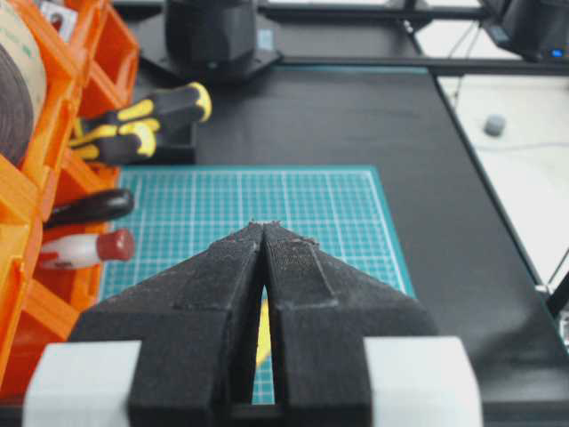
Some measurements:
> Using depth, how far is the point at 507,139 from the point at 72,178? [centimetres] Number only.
168.8
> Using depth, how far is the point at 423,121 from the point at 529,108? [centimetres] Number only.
140.1
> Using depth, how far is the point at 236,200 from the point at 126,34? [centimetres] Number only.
19.4
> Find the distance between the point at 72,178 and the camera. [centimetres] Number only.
34.0
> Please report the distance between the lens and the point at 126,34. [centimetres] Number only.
50.0
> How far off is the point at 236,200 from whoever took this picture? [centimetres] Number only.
58.9
